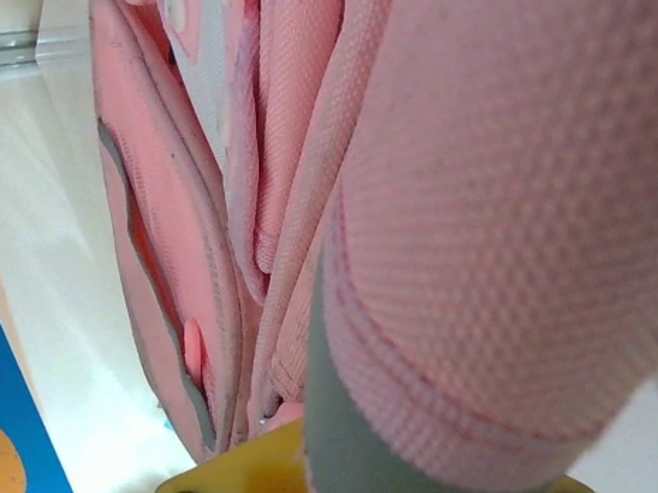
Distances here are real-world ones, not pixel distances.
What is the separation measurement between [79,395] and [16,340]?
92 millimetres

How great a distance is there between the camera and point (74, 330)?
2.165 ft

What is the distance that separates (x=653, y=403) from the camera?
0.543 ft

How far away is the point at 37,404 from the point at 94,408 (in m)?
0.06

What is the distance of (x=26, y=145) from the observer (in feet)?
2.19

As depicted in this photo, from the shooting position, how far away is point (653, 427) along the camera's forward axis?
168 millimetres

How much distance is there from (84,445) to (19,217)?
0.876ft

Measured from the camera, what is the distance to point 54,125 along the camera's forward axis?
683mm

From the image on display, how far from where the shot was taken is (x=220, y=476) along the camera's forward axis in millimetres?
69

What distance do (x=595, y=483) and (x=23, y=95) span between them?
71.0cm

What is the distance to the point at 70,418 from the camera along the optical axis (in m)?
0.65

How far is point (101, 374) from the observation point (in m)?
0.67

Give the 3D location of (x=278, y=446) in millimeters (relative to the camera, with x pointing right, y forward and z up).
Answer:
(-7, 76, -27)

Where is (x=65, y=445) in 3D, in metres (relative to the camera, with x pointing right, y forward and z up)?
(-0.290, 0.638, -0.219)

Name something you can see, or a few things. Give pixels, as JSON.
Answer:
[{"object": "padded strap", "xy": [528, 176]}]
